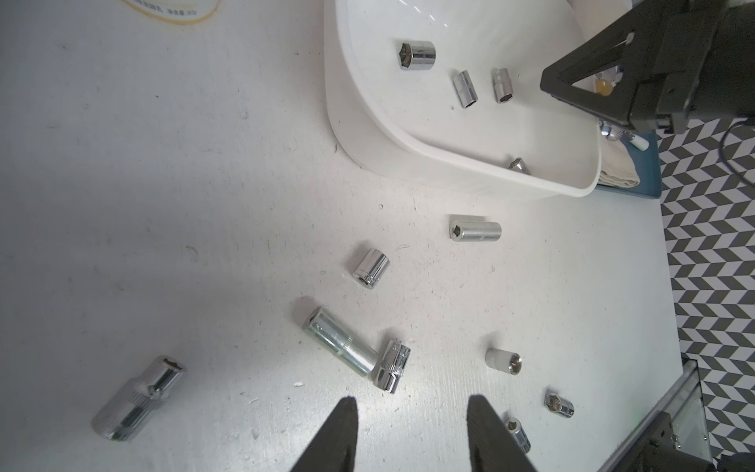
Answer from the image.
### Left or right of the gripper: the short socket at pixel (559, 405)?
right

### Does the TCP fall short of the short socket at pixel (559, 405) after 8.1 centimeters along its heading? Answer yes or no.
yes

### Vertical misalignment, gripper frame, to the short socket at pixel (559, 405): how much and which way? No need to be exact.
16 centimeters down

